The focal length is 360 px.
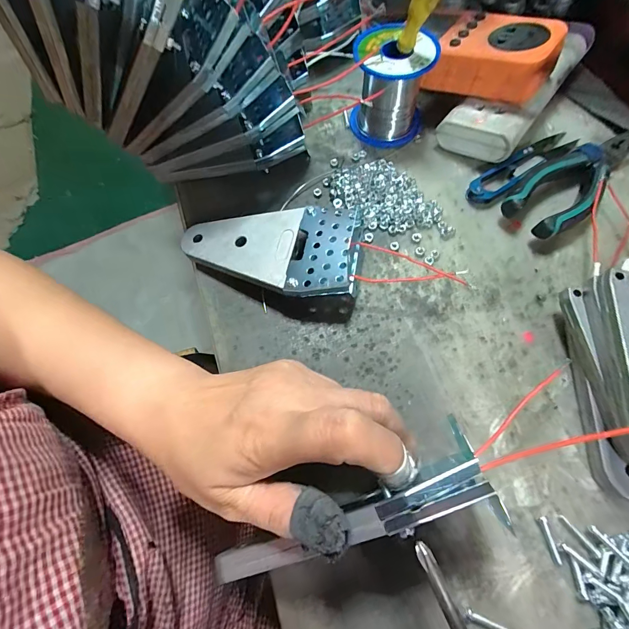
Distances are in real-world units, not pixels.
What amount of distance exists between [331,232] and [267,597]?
0.335 metres

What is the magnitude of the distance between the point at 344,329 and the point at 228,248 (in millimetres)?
103

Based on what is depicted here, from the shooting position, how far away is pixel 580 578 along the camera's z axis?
17.9 centimetres

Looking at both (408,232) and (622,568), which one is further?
(408,232)

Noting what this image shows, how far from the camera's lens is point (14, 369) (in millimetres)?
212

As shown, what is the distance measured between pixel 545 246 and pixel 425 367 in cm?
13.6

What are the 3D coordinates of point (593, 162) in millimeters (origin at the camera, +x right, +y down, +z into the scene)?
(220, -119, 281)

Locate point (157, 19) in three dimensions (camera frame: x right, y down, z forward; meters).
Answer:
(-0.083, -0.156, 0.189)

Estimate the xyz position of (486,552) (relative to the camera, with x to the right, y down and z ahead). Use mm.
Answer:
(92, 127, 190)

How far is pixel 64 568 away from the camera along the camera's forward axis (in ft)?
0.560

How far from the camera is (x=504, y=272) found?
26.0 centimetres

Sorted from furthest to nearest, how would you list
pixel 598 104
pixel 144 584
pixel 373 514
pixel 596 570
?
pixel 598 104, pixel 144 584, pixel 596 570, pixel 373 514

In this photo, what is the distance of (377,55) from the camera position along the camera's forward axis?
10.52 inches

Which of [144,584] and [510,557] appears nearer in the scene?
[510,557]

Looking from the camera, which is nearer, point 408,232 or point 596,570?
point 596,570

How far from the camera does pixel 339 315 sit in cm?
25.1

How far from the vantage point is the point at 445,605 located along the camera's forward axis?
5.06 inches

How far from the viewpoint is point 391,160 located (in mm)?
307

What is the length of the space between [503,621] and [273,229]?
0.856 ft

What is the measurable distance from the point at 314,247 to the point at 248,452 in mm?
142

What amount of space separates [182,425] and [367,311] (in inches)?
5.48

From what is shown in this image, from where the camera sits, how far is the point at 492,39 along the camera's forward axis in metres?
0.273

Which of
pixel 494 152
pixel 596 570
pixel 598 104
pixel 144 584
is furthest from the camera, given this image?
pixel 598 104
